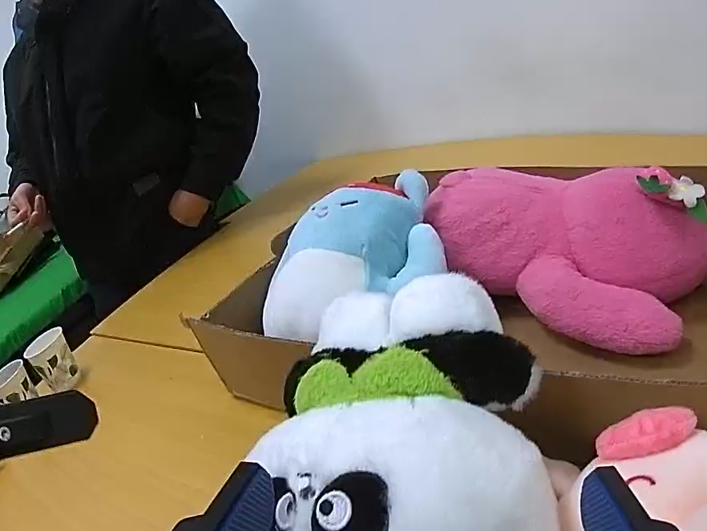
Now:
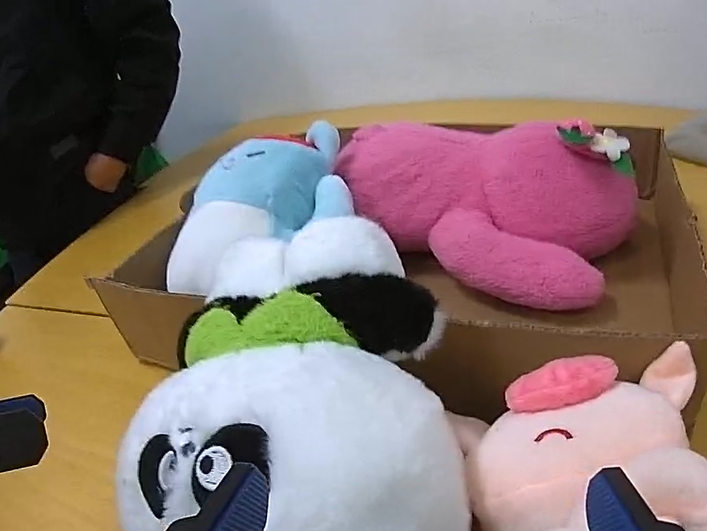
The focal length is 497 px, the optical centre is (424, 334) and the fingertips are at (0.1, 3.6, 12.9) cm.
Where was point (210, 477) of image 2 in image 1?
[330, 519]
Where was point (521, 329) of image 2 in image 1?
[608, 379]
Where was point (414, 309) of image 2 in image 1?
[513, 364]
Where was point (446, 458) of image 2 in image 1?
[545, 504]
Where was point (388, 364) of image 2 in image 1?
[491, 416]
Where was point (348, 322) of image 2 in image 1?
[453, 377]
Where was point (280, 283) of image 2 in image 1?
[386, 338]
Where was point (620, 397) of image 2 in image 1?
[698, 446]
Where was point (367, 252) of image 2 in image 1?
[468, 310]
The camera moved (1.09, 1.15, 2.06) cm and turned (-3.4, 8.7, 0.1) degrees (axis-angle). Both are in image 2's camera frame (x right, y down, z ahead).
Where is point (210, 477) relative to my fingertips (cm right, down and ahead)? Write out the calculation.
Match in image 1: (330, 519)
Lens distortion: too large to triangulate
Depth by eye ≈ 15.4 cm
Right of the camera ≈ -7.3 cm
Down from the camera ≈ 4.9 cm
From the fingertips = (right, down, depth) − fingertips = (-7.3, 4.9, 15.4) − (0.1, 3.6, 12.9) = (-7.4, 1.3, 2.5) cm
Would the fingertips close on that exact spot? no
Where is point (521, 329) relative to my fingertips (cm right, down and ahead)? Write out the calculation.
Match in image 1: (608, 379)
Lens distortion: too large to triangulate
Depth by eye ≈ 24.1 cm
Right of the camera = (x − centre x) × depth ÷ focal length = (521 − 424) × 24.1 ÷ 497 = 4.7 cm
Down from the camera = (y − centre y) × depth ÷ focal length = (329 − 334) × 24.1 ÷ 497 = -0.2 cm
From the fingertips = (right, down, depth) − fingertips = (4.7, -0.2, 24.1) − (0.1, 3.6, 12.9) = (4.6, -3.8, 11.2) cm
Would the fingertips close on that exact spot? no
